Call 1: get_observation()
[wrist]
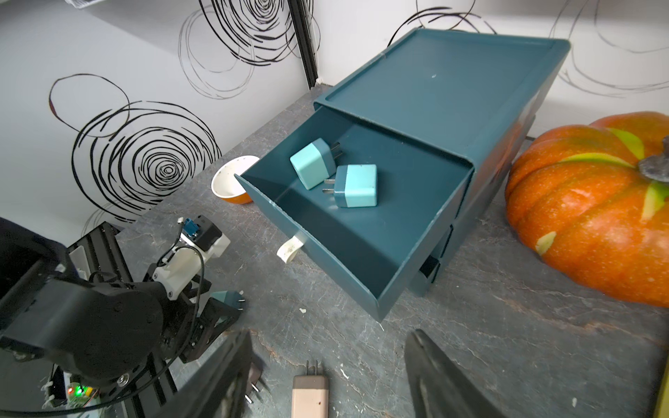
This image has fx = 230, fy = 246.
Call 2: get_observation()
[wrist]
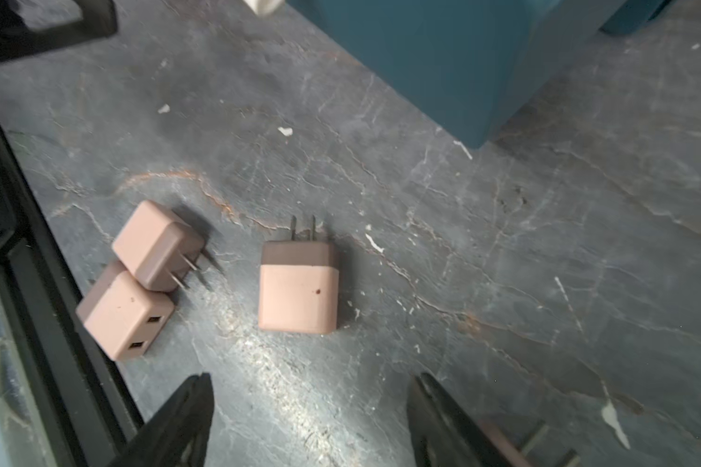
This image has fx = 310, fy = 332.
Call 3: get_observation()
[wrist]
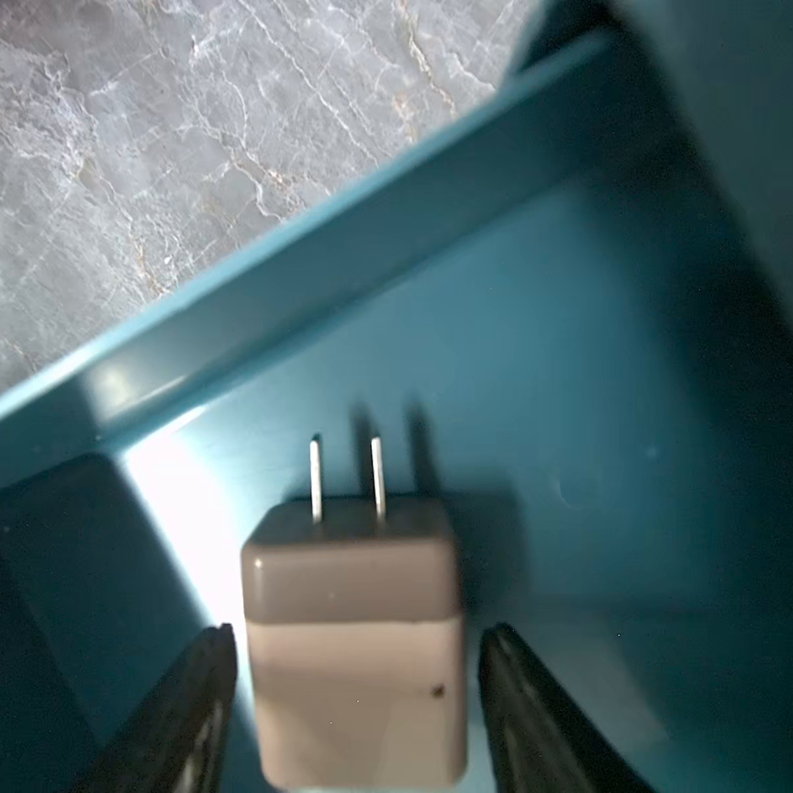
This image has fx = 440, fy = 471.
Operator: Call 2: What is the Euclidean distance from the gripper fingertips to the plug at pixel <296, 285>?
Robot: About 71 mm.
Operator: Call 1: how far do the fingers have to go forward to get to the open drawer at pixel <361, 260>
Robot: 117 mm ahead.
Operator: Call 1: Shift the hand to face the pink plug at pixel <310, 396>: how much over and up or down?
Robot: Move 22 mm to the left and 218 mm down to align with the pink plug at pixel <310, 396>.
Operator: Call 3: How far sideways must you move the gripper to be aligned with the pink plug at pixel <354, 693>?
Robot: About 1 mm to the left, I think.
